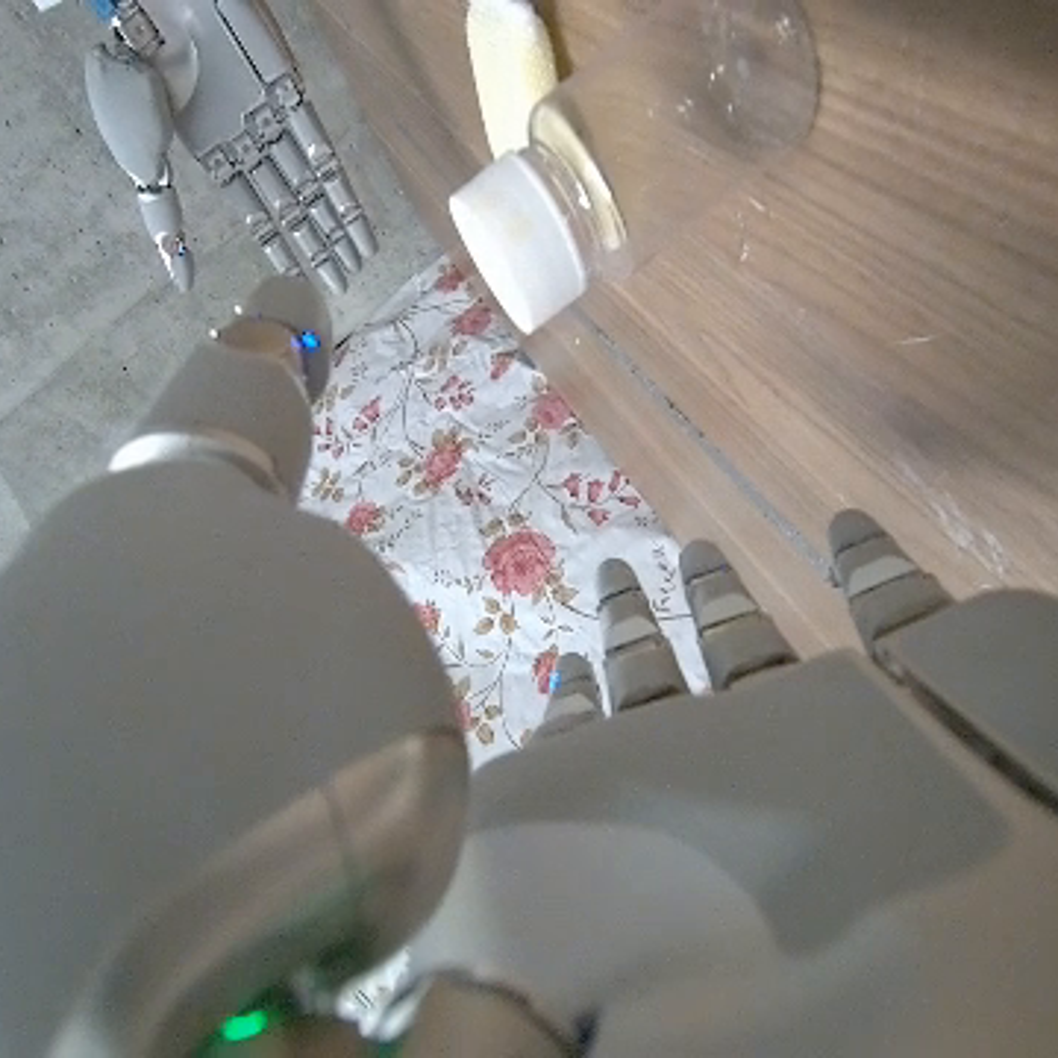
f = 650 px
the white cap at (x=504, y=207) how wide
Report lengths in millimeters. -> Looks like 24 millimeters.
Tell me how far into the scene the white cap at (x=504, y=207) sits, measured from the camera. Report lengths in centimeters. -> Approximately 15.4 centimeters.
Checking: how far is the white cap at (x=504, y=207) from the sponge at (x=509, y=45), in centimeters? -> It's about 15.9 centimeters.
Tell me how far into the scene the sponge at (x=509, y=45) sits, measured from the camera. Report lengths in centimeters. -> Around 26.5 centimeters.
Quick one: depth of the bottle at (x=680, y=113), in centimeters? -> Around 15.2 centimeters.
